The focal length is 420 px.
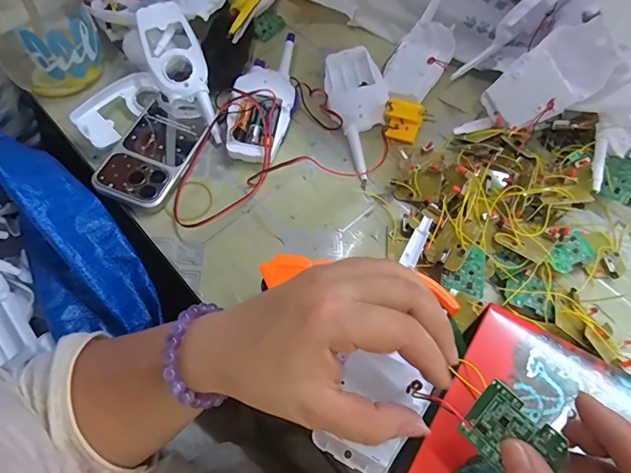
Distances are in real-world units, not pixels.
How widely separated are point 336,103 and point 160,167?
7.66 inches

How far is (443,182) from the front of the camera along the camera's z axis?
396mm

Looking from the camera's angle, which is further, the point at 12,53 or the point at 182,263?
the point at 12,53

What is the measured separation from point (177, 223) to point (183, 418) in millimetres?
186

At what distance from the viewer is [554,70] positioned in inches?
14.57

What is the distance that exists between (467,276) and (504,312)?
3.52 inches

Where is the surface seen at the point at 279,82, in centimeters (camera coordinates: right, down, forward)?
(-3.8, -16.6, 44.7)

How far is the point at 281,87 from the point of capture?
0.45m

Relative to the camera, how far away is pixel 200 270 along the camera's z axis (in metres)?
0.38

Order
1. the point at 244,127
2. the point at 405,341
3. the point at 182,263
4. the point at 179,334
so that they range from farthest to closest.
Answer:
the point at 244,127
the point at 182,263
the point at 179,334
the point at 405,341

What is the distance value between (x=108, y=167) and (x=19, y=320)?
16.7 cm

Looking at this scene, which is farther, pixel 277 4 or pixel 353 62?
pixel 277 4

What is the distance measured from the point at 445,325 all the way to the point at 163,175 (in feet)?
1.03

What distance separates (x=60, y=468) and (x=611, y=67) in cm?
50.7

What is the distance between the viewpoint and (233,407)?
41.7 cm

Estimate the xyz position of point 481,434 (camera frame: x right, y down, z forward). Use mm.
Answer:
(81, 97, 204)

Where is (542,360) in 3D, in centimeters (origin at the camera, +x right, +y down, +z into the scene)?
(13.2, 7.2, 24.3)

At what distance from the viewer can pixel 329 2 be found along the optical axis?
481 millimetres

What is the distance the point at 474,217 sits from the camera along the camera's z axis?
36.7 cm

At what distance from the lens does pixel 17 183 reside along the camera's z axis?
1.161ft

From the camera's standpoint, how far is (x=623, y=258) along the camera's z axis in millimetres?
367

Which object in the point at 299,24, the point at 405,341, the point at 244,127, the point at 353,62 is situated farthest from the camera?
the point at 299,24

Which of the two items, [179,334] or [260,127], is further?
[260,127]
